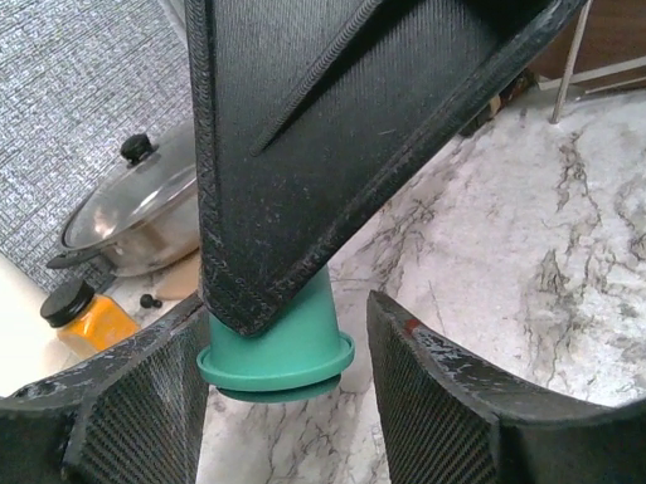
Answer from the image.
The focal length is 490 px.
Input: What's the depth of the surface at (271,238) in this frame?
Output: around 86 mm
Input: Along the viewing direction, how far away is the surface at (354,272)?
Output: around 421 mm
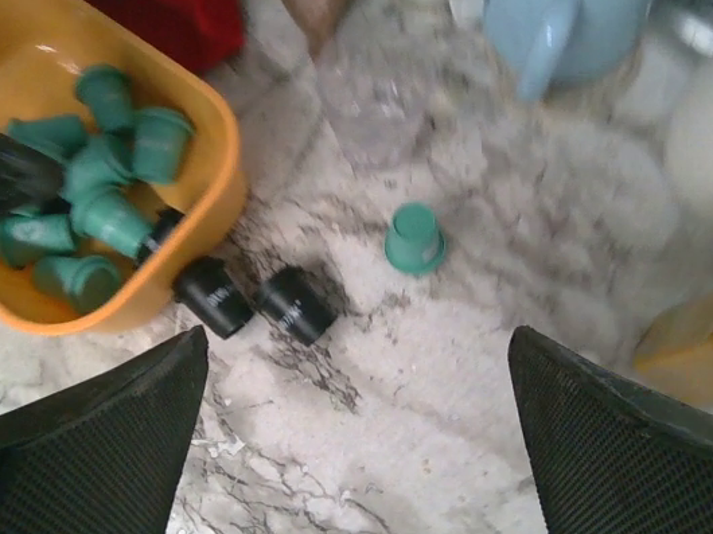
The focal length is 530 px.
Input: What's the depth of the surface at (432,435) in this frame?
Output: around 294 mm
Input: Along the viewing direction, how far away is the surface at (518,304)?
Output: around 313 mm
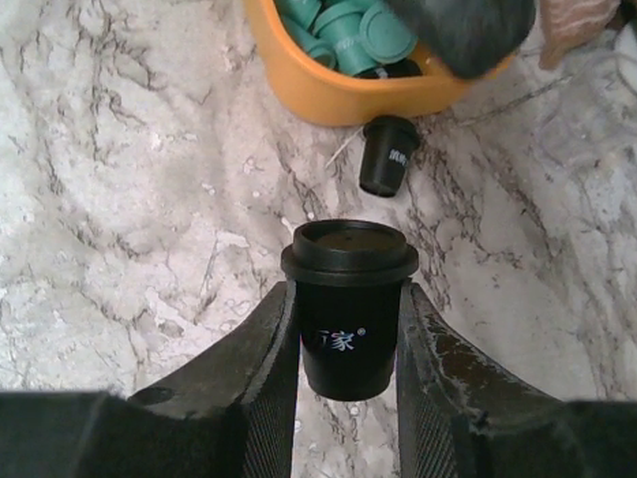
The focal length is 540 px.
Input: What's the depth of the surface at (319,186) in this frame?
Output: around 329 mm
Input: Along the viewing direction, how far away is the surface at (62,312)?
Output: around 269 mm
